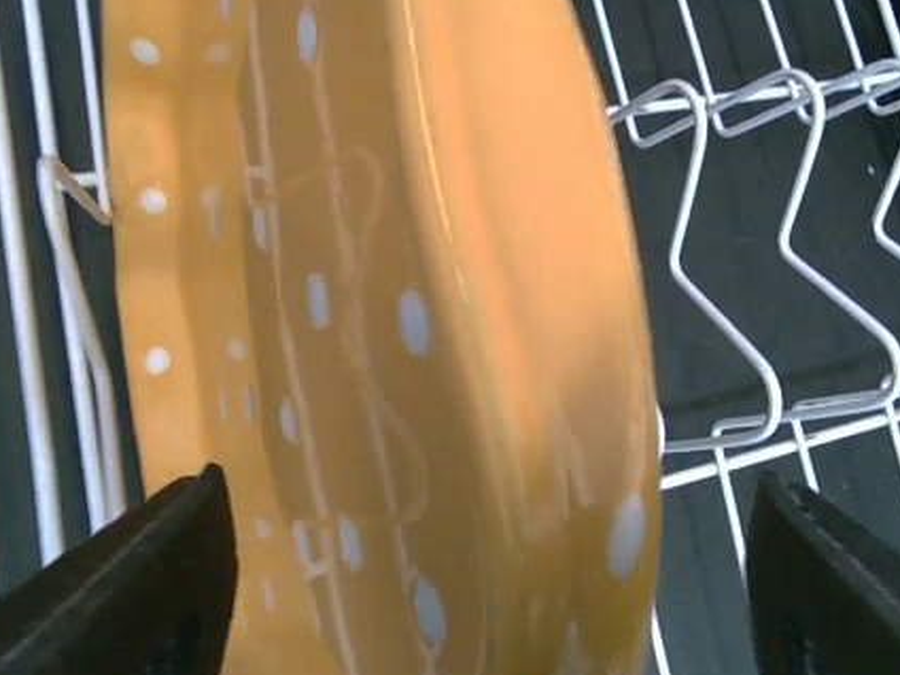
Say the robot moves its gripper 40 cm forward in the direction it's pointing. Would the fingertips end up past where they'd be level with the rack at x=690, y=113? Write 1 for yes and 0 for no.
1
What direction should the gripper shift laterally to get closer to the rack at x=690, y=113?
right
